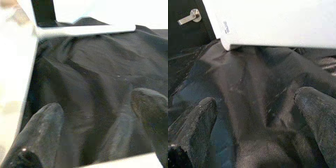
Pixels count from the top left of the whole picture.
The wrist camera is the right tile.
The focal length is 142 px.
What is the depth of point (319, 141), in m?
0.077
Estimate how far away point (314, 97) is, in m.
0.085
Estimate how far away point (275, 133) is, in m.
0.122
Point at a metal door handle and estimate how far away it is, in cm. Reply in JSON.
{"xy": [189, 17], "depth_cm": 71.7}
